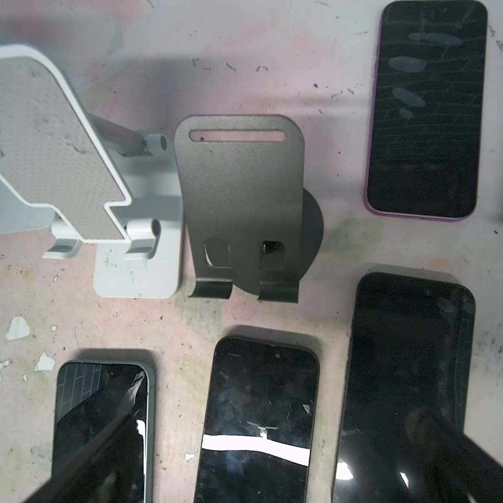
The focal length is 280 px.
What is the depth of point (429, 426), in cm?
8.6
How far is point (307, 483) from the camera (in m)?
0.178
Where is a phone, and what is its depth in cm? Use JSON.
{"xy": [429, 72], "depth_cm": 19.7}
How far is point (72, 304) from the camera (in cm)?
21.7
